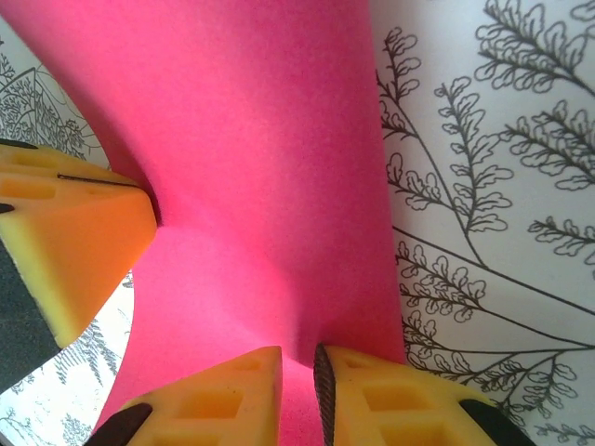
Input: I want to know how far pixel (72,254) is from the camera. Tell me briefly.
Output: Along the camera's viewing axis, pixel (72,254) is 8.0 cm out.
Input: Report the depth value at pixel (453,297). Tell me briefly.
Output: Pixel (453,297) is at a depth of 7.0 cm.
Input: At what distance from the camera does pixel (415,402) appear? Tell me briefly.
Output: In camera coordinates, pixel (415,402) has a depth of 6.8 cm.
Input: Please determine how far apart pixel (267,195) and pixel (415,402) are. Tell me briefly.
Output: A straight line from pixel (267,195) to pixel (415,402) would be 5.0 cm long.
